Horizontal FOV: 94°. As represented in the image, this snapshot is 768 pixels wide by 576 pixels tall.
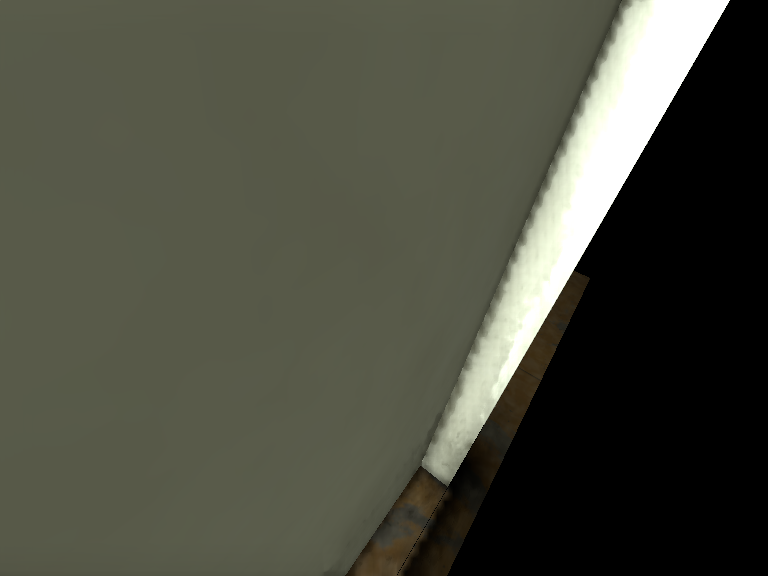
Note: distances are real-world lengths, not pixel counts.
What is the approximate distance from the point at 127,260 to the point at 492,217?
36.6 centimetres

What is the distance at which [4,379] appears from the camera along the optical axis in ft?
0.29

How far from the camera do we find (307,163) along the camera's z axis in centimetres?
13.7

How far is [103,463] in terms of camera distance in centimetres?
12.6

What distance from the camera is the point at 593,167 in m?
0.50

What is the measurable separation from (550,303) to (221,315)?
1.982 feet

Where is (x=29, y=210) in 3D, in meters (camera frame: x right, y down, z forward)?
(-0.077, -0.017, 0.078)

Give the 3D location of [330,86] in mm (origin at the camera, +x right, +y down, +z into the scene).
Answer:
(-19, -73, 129)

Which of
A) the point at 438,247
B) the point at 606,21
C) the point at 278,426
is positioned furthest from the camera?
the point at 606,21

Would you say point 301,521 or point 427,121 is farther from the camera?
point 301,521

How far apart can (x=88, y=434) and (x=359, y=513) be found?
0.60m

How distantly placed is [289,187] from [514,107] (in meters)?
0.24

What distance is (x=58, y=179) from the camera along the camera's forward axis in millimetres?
79

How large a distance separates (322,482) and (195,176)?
33.3 cm

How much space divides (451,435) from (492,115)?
870 millimetres

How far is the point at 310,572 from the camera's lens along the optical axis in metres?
0.51

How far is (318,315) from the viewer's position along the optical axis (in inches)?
7.74

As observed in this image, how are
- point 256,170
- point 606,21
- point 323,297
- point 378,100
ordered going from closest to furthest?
1. point 256,170
2. point 378,100
3. point 323,297
4. point 606,21

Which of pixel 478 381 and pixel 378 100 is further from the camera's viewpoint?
pixel 478 381

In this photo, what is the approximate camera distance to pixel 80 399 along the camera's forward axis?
10.8 centimetres

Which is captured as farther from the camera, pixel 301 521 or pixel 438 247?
pixel 301 521

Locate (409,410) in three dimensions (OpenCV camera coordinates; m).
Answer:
(0.039, 0.185, 0.541)

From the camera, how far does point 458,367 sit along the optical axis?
76.2 centimetres
